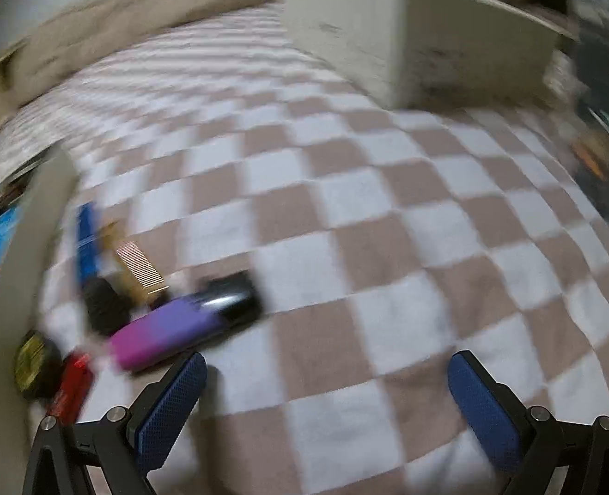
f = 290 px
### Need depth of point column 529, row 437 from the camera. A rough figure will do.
Roughly 4 centimetres

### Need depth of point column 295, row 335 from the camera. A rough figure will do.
Roughly 10 centimetres

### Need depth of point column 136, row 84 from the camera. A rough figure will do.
Roughly 29 centimetres

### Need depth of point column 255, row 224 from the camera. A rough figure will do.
Roughly 14 centimetres

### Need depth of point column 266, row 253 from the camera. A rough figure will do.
Roughly 13 centimetres

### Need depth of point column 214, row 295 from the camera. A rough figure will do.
Roughly 11 centimetres

